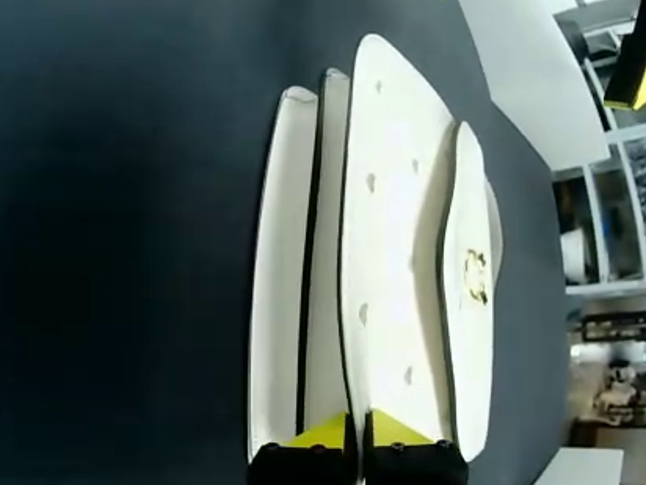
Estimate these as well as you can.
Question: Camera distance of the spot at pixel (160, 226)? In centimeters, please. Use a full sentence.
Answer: From the lens, the spot at pixel (160, 226) is about 12.4 cm away.

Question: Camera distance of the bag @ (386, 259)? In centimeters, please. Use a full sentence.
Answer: From the lens, the bag @ (386, 259) is about 11.9 cm away.

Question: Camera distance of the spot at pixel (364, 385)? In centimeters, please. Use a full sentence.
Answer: From the lens, the spot at pixel (364, 385) is about 10.2 cm away.

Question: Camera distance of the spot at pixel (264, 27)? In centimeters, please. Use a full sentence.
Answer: From the lens, the spot at pixel (264, 27) is about 17.5 cm away.

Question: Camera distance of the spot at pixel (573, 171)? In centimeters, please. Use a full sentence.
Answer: From the lens, the spot at pixel (573, 171) is about 236.2 cm away.

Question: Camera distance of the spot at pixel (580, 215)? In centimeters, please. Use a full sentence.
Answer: From the lens, the spot at pixel (580, 215) is about 221.6 cm away.

